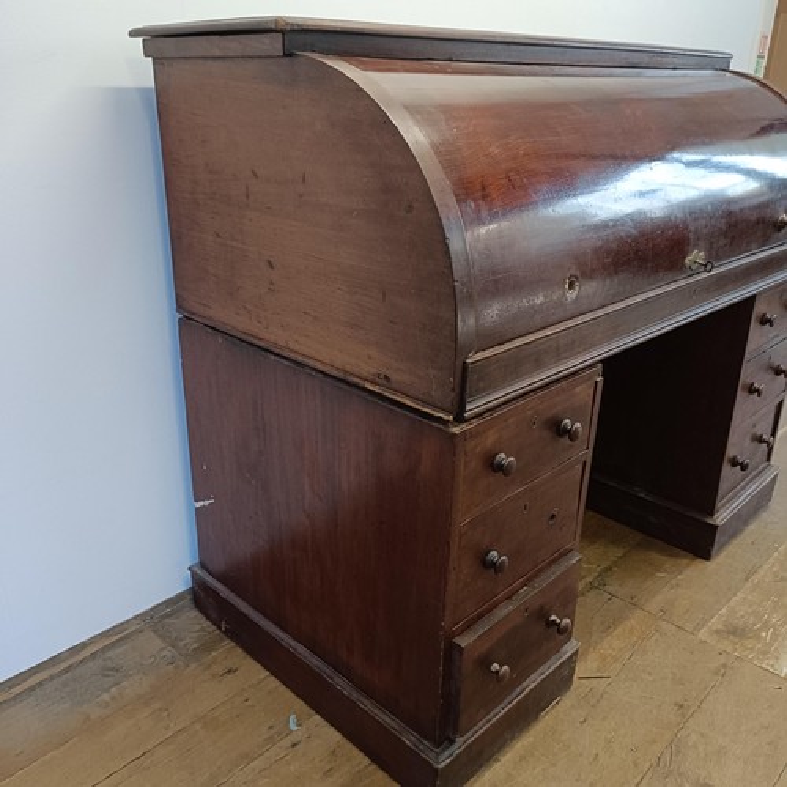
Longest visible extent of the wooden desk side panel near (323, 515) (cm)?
Around 79 centimeters

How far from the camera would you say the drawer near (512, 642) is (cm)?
Around 188 centimeters

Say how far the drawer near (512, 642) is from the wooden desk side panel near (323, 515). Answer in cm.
Around 36 centimeters

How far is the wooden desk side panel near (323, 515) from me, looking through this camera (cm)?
Around 189 centimeters

